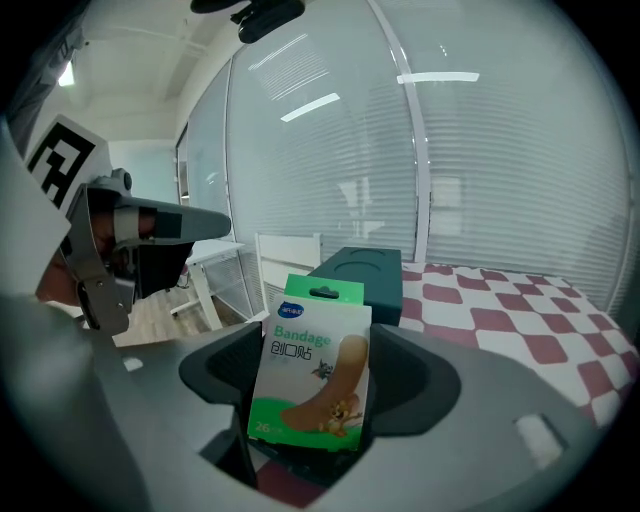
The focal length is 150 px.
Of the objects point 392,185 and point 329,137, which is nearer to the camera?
point 392,185

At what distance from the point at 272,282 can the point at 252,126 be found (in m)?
0.828

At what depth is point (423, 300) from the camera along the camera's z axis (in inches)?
9.69

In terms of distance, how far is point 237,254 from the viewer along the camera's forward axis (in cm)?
98.4

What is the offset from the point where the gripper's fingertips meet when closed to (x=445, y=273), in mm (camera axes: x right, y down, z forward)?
(339, 1, 227)

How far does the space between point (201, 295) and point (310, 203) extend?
2.591ft

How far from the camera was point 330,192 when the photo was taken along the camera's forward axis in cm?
53.1

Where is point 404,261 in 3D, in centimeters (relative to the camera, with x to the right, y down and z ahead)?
(27.6, 2.7, 45.9)

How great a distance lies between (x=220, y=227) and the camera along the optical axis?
0.124m

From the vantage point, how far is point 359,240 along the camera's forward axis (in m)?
0.527

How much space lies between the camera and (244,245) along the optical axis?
2.779 ft

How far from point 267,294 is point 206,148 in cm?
128.8

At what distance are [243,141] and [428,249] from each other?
3.400 ft

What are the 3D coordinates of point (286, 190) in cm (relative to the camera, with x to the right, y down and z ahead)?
(-15.0, -27.7, 63.0)

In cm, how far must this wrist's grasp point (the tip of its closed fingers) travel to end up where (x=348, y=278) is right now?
12.1

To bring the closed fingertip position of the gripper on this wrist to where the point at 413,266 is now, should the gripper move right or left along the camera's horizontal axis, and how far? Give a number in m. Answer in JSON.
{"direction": "right", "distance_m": 0.268}

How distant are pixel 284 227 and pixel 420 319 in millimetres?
633

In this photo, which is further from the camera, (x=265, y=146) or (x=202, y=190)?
(x=202, y=190)

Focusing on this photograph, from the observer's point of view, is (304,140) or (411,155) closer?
(411,155)

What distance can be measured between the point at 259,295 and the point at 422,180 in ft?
3.506

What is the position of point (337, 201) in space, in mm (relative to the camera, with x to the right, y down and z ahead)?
(61, -187, 528)

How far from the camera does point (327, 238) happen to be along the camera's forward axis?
592 millimetres

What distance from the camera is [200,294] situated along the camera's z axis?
2.343 feet

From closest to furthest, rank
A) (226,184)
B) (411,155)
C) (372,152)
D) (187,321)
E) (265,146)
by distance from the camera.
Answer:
(411,155) < (372,152) < (265,146) < (226,184) < (187,321)

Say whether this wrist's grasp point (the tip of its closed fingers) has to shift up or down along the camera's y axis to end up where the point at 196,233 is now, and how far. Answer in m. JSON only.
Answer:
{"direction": "up", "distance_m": 0.069}

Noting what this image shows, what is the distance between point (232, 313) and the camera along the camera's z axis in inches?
52.89

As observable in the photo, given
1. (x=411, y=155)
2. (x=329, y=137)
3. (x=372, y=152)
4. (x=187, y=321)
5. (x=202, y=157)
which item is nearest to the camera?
(x=411, y=155)
